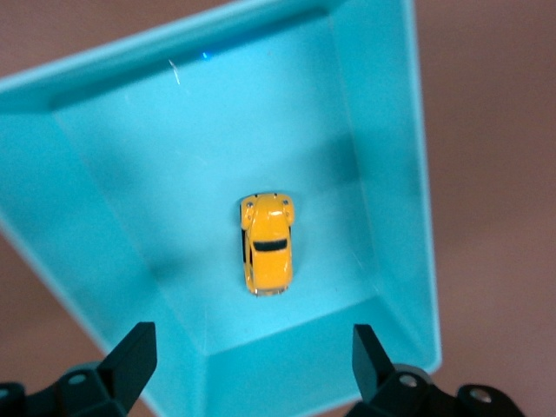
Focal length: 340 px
Along the viewing direction, how far away is point (204, 397)? Reply in plain English.

Point (204, 397) appears at a camera distance of 344 mm.

What's the range from the camera to point (304, 252)? Reply in plain English.

As far as I can tell, point (304, 252) is 359 mm from the camera.

In this picture, how far from the camera is point (66, 47)? Reply in plain English.

From where the picture was taken, point (66, 47) is about 244 mm away.

